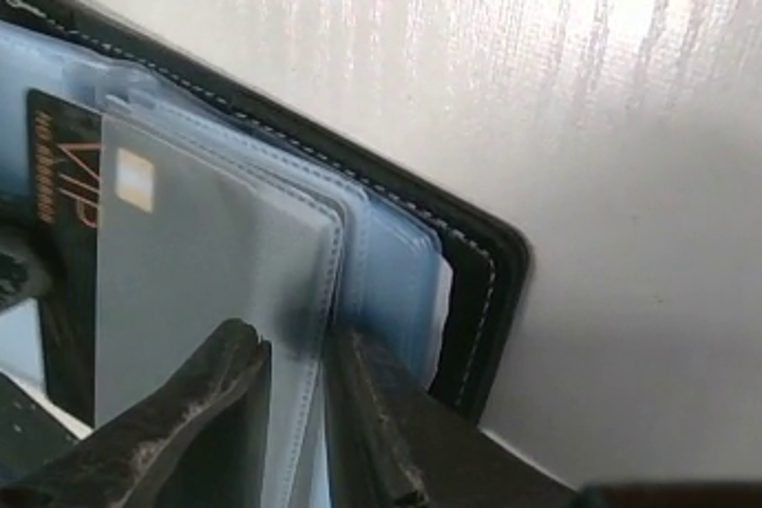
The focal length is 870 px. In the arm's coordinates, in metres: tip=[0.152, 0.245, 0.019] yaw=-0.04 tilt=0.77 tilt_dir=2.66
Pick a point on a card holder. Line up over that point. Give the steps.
Card holder: pixel (487, 252)
Where the gripper would land: (317, 324)
Gap right in the picture ≈ 0.029 m
Gap up in the picture ≈ 0.026 m
Picture right, in the arm's axes = (cos(yaw), sin(yaw)) = (cos(-0.04), sin(-0.04)) = (0.999, -0.040)
Picture up, in the arm's axes = (-sin(yaw), cos(yaw)) = (0.040, 0.999)
Move = gap right · picture right + gap up · picture up = 0.029 · (0.999, -0.040) + 0.026 · (0.040, 0.999) = (0.030, 0.025) m
Goal = tip + move = (0.152, 0.245) + (0.030, 0.025) = (0.182, 0.270) m
Length of the move = √(0.030² + 0.025²) = 0.039 m
Lined up before the move (within 0.02 m)? 0.039 ≥ 0.02, so no
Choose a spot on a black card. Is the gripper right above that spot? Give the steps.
Black card: pixel (65, 131)
Where the gripper would land: (317, 324)
Gap right in the picture ≈ -0.060 m
Gap up in the picture ≈ 0.021 m
Picture right, in the arm's axes = (cos(yaw), sin(yaw)) = (cos(-0.04), sin(-0.04)) = (0.999, -0.040)
Picture up, in the arm's axes = (-sin(yaw), cos(yaw)) = (0.040, 0.999)
Move = gap right · picture right + gap up · picture up = -0.060 · (0.999, -0.040) + 0.021 · (0.040, 0.999) = (-0.059, 0.023) m
Goal = tip + move = (0.152, 0.245) + (-0.059, 0.023) = (0.093, 0.268) m
Length of the move = √((-0.059)² + 0.023²) = 0.063 m
Lined up (within 0.02 m)? 0.063 ≥ 0.02, so no
